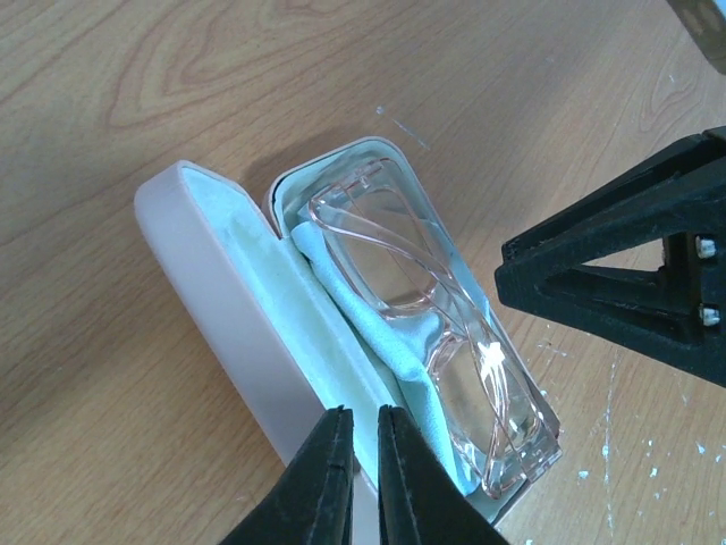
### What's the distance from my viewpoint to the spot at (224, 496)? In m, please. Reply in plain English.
The picture puts the spot at (224, 496) at a depth of 0.150 m.

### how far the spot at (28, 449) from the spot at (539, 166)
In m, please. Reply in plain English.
Going straight from the spot at (28, 449) to the spot at (539, 166) covers 0.264 m.

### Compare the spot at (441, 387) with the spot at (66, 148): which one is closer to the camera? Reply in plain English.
Between the spot at (441, 387) and the spot at (66, 148), the one more in the foreground is the spot at (66, 148).

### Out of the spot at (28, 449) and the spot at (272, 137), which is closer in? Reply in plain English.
Checking the spot at (28, 449) against the spot at (272, 137), the one with less depth is the spot at (28, 449).

